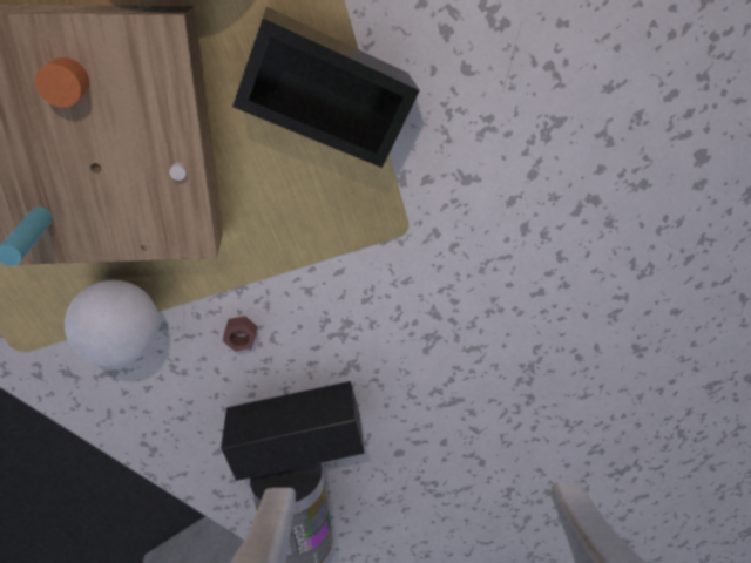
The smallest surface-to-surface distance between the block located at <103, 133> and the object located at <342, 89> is 0.023 m.
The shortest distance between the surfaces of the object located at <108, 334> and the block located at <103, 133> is 0.024 m.
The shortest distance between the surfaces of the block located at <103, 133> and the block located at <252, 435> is 0.176 m.
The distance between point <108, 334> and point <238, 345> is 0.113 m.
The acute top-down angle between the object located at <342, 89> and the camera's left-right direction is 25 degrees.
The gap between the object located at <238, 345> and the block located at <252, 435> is 0.070 m.
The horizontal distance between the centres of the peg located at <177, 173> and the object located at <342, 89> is 0.110 m.
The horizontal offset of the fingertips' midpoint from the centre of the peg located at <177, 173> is 0.114 m.
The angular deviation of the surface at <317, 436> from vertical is 90 degrees.
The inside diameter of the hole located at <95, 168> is 0.007 m.
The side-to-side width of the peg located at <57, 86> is 0.025 m.
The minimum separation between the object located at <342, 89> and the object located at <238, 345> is 0.181 m.
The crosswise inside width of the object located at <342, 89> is 0.041 m.
